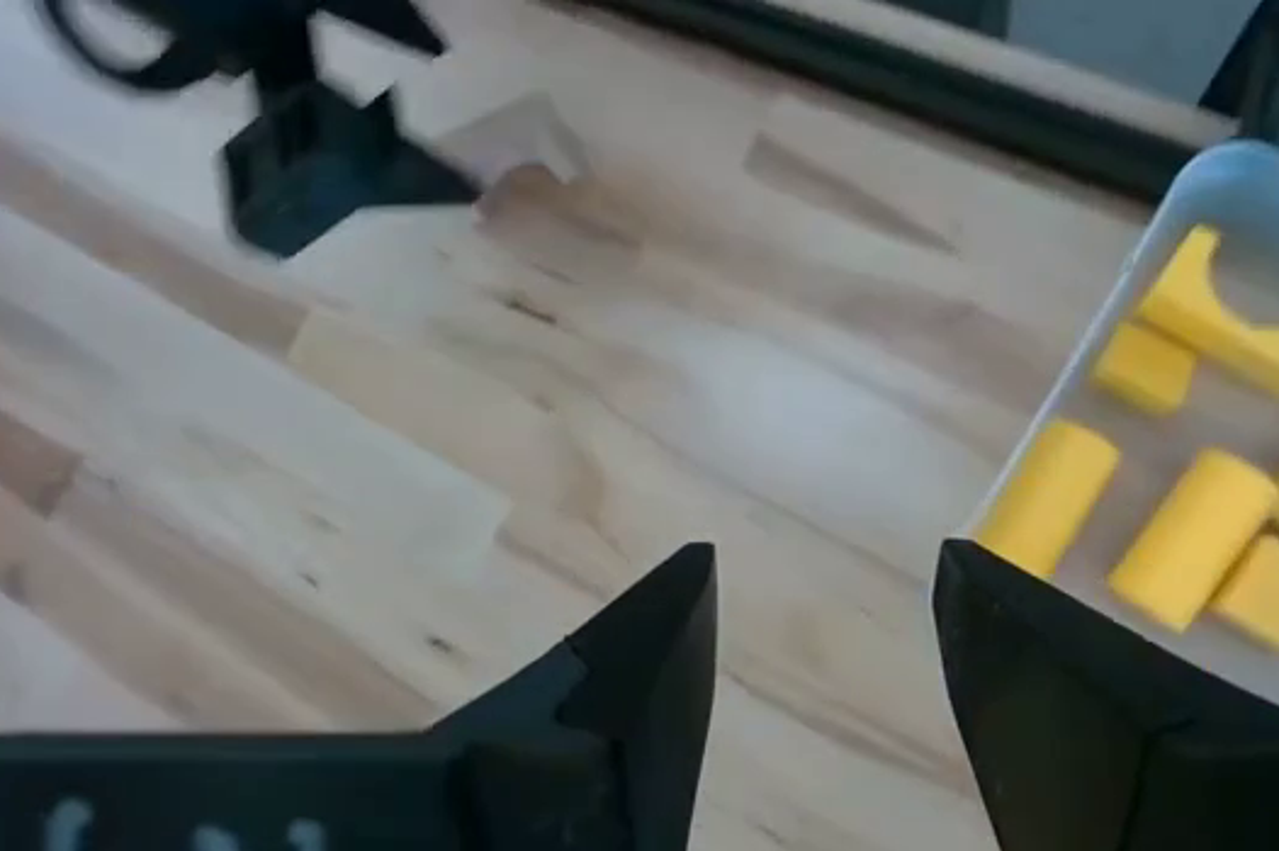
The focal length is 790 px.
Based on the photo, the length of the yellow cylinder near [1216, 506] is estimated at 6.0 centimetres.
